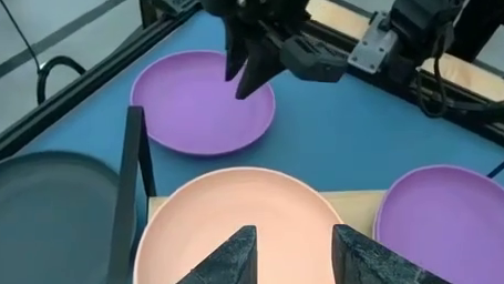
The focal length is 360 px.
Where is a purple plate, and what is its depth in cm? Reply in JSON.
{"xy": [204, 123], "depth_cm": 49.2}
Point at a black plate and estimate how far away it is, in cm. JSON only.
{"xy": [14, 254], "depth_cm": 36.2}
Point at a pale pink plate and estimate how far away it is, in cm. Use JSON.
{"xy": [234, 198], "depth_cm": 36.3}
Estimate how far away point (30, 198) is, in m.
0.40
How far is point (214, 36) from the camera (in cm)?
61.0
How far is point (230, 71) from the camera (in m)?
0.38
